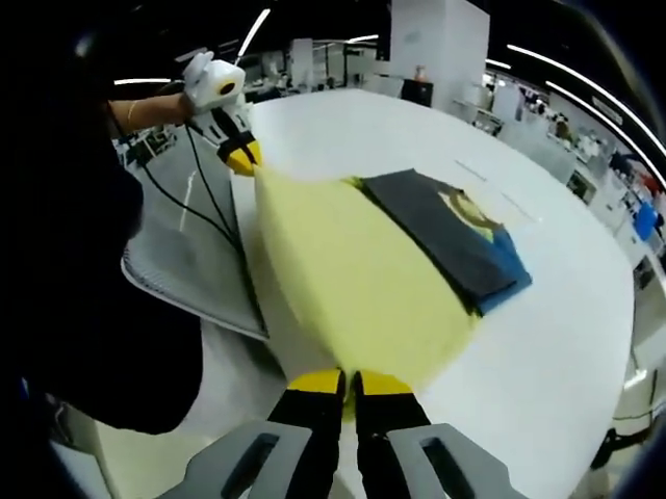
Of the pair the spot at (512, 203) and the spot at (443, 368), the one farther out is the spot at (512, 203).
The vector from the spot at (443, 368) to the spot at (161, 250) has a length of 31.6 cm.
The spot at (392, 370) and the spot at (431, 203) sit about 28.3 cm from each other.
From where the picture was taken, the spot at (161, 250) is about 16.6 cm away.
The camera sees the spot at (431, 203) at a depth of 35.1 cm.
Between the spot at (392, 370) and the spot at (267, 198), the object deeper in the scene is the spot at (267, 198).
